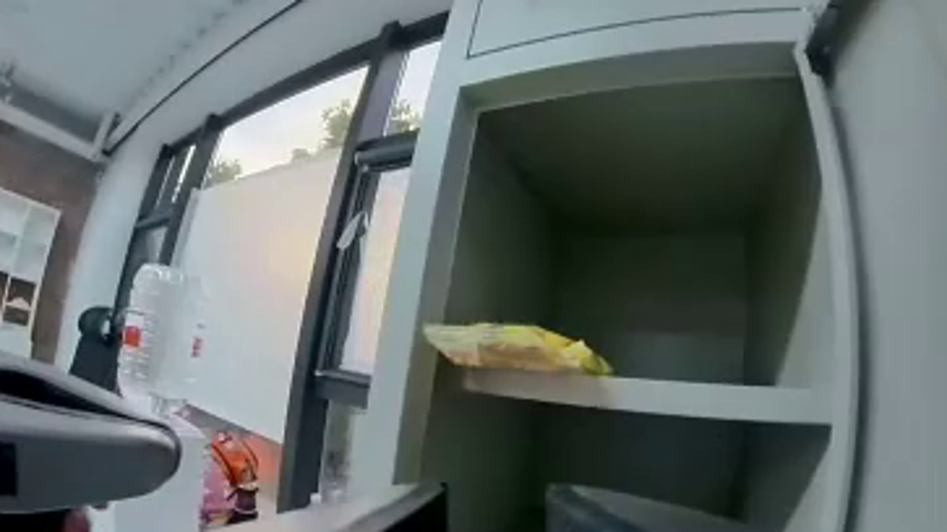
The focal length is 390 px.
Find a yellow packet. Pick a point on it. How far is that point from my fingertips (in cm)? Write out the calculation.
Where the fingertips would meet: at (478, 467), depth ≈ 10.7 cm
Yellow packet: at (517, 348), depth ≈ 23.6 cm
Ahead = object depth − fingertip depth = 23.6 − 10.7 = 12.9 cm
Right of the fingertips ≈ 1.6 cm
Down from the fingertips ≈ -1.3 cm
Distance = √(ahead² + right² + down²) = √(12.9² + 1.6² + (-1.3)²) = 13.1 cm
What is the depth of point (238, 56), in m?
1.844
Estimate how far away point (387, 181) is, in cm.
138.5
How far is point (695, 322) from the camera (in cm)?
54.2
